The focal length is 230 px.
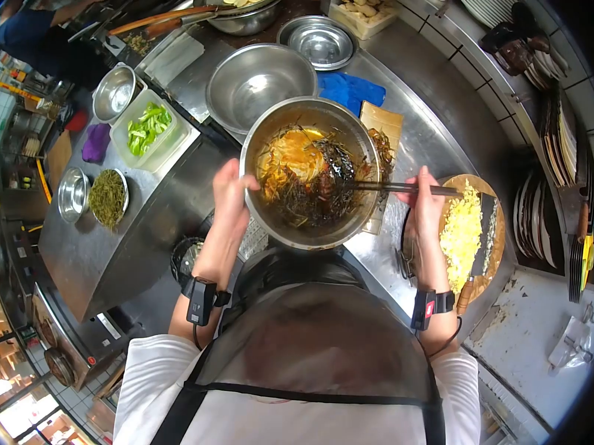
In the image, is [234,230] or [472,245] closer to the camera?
[234,230]

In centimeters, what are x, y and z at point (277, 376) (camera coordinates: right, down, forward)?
(-1.4, 14.2, 17.5)

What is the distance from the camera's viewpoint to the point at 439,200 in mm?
321

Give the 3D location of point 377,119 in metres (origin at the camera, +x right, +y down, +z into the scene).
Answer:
(0.222, -0.272, 0.541)

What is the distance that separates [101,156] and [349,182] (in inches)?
31.56

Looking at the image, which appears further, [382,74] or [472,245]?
[382,74]

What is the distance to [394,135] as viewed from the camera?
54.2cm

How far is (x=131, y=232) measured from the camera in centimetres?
60.0

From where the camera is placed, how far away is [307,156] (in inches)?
17.87

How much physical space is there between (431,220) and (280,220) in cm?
27.1

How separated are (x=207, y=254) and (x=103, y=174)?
0.515 metres

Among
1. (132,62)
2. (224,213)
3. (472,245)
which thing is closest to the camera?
(224,213)

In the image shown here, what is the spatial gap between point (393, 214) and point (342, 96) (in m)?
0.349

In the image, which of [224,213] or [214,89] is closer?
[224,213]

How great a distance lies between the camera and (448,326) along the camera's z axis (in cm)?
29.8

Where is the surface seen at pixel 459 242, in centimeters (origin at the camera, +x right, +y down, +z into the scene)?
(40.6, 5.0, 46.1)

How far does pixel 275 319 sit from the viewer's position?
250 mm

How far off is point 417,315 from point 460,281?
290mm

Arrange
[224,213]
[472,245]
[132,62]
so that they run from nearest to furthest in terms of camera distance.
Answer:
[224,213], [472,245], [132,62]

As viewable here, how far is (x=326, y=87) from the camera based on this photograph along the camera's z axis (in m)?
0.551

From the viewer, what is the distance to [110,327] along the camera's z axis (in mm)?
1031

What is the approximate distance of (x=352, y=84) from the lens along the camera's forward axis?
1.795ft

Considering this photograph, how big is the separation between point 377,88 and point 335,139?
0.277m
